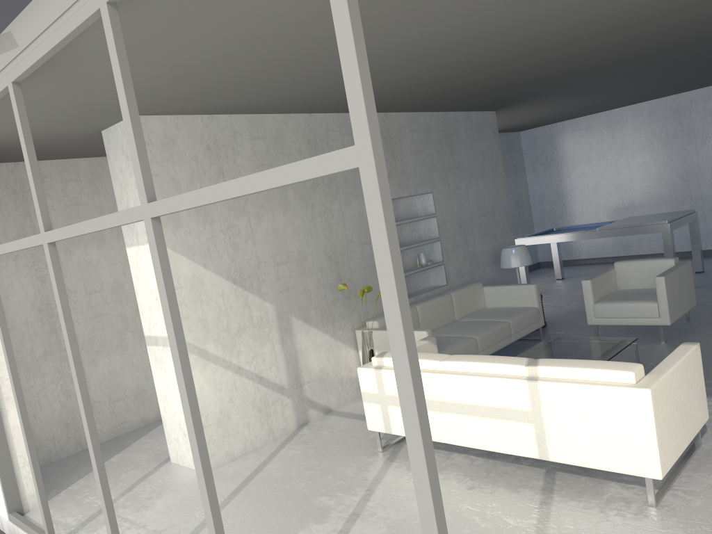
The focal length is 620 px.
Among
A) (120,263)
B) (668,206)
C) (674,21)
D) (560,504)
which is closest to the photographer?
(560,504)

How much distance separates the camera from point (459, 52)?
12.9 ft

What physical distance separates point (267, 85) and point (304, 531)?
8.72ft

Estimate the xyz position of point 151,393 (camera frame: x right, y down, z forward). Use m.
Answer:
(-1.92, 1.19, 5.80)

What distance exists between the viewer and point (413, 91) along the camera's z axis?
199 inches

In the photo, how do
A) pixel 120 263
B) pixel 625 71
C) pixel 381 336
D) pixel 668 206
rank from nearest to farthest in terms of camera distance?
pixel 381 336, pixel 120 263, pixel 625 71, pixel 668 206

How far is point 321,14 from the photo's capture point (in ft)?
8.93

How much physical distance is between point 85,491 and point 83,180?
265 cm

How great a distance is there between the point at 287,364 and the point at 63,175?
258 centimetres

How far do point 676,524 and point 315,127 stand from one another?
12.7 feet

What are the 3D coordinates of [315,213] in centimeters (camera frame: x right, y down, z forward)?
(-34, -45, 522)

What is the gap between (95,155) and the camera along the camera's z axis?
546 centimetres

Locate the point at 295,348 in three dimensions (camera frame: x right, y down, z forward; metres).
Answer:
(-0.49, 0.66, 4.97)

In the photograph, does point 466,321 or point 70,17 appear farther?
point 466,321

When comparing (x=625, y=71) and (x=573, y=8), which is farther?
(x=625, y=71)

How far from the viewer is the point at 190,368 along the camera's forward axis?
2138mm

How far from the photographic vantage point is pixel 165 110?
412 centimetres

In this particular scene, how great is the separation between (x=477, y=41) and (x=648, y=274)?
3430mm

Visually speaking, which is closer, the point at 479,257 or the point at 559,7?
the point at 559,7

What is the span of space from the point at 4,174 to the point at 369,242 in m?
3.10

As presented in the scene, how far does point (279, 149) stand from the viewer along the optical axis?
4.98 meters

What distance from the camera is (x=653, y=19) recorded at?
157 inches

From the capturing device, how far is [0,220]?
498cm
